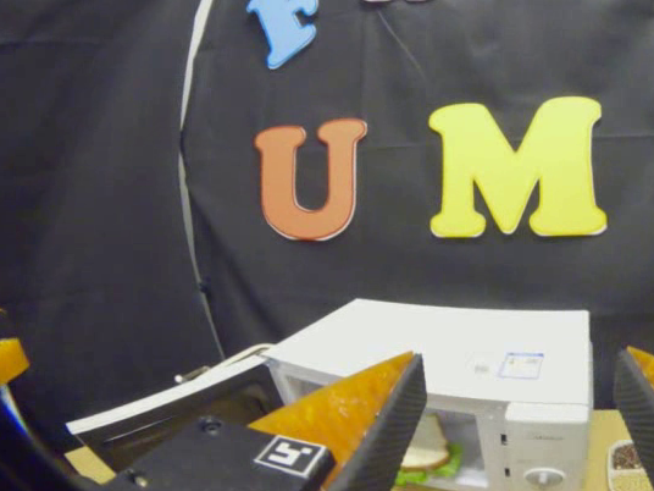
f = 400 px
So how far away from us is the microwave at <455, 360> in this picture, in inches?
Approx. 17.3 inches.

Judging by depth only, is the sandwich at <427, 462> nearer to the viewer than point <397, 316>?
Yes.

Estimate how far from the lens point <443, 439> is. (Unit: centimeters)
Approx. 50.5 centimeters.

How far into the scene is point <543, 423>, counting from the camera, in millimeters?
Approx. 293 millimeters.

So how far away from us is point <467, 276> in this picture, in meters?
Approx. 0.753 meters.

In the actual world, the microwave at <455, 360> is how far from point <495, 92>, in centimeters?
Approx. 58.1 centimeters.

